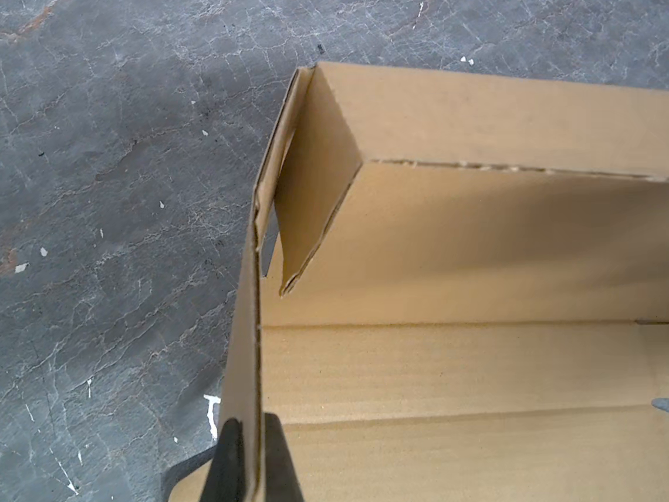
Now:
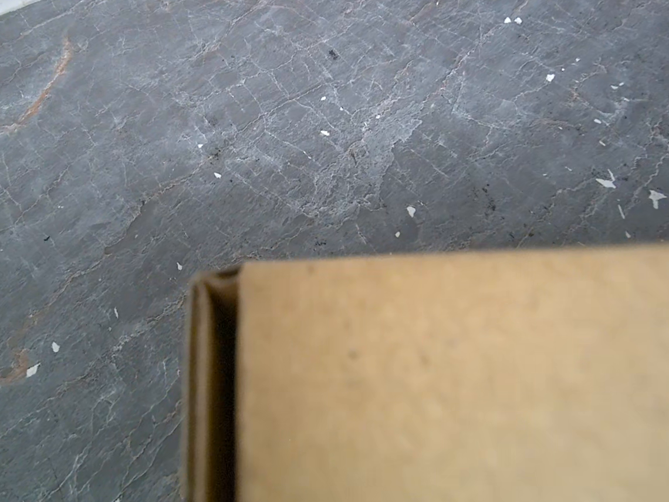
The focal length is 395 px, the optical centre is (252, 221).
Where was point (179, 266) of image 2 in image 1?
[162, 204]
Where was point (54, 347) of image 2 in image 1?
[43, 251]
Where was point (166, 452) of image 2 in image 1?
[133, 350]
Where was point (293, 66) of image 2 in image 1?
[285, 49]
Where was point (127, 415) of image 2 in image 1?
[103, 318]
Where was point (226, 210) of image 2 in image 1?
[208, 165]
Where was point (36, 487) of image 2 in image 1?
[19, 361]
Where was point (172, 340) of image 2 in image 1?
[148, 264]
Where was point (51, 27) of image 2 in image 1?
out of view
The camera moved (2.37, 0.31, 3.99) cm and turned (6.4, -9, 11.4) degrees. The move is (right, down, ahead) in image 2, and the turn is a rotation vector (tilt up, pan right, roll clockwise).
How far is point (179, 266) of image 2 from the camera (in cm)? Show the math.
Same point in image 1: (162, 204)
Lens distortion: small
Corrected for the turn = (162, 204) rotated by (-6.4, 9, -11.4) degrees = (228, 260)
Disparity in x = 228 - 179 = 49 px
Pixels from centre = 228 - 252 = -24 px
Depth = (focal length * move right - pixels from centre * move ahead) / disparity = (395 * 2.37 - (-24) * 3.99) / 49 = (936.15 - (-95.76)) / 49 = 1031.91 / 49 = 21.1 cm
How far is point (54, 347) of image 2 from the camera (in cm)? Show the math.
Same point in image 1: (43, 251)
Lens distortion: small, but non-square pixels can throw off triangulation
Depth ~ 20.1 cm
